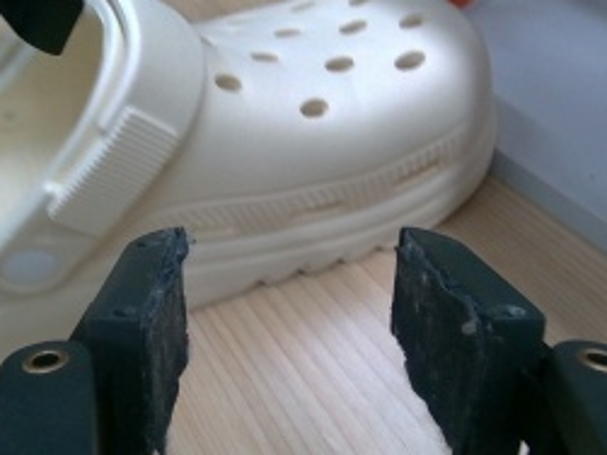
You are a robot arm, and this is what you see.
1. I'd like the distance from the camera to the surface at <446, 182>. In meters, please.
Close to 0.195 meters.
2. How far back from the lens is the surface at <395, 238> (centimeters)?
The camera is 20.1 centimeters from the surface at <395, 238>.
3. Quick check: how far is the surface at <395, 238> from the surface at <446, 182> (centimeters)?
Roughly 2.7 centimeters in a straight line.
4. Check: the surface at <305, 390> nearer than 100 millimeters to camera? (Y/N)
N.
